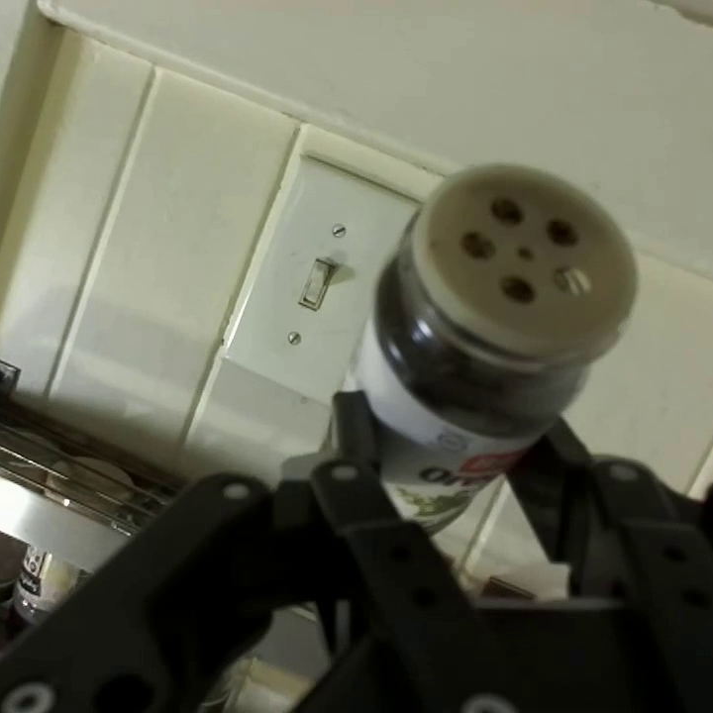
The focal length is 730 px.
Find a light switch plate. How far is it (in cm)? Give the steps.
Position in the image: (342, 221)
Endpoints: (274, 381), (359, 178)
Span in pixels = sqrt((359 - 274)^2 + (381 - 178)^2) = 220 px
Physical span ≈ 10.7 cm
Distance from the camera = focal length * physical span / span in pixels = 730 * 10.7 / 220 = 35.5 cm
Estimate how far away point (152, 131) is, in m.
0.357
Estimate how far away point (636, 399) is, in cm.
34.3
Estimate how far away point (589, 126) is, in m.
0.320
